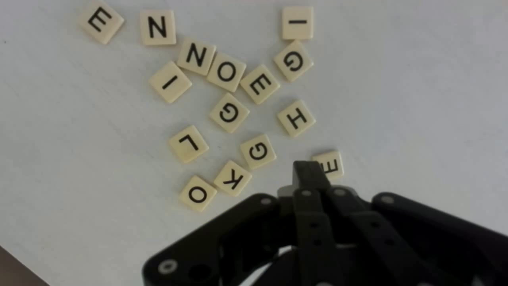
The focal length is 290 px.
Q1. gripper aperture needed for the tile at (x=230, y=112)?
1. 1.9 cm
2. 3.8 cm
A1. 1. 1.9 cm

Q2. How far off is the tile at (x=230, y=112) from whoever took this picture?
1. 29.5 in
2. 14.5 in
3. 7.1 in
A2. 3. 7.1 in

